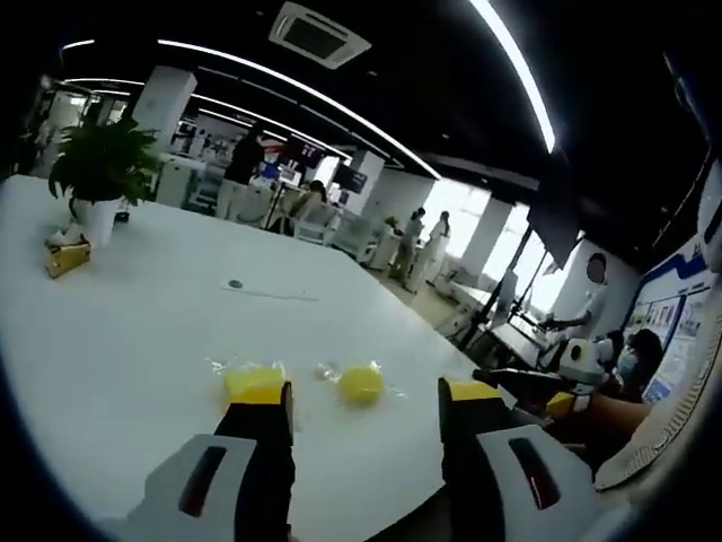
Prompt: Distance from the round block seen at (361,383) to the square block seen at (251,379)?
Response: 19 centimetres.

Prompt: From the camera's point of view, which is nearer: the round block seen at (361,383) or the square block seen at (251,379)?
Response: The square block.

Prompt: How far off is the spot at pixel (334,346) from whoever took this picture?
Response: 52 centimetres.

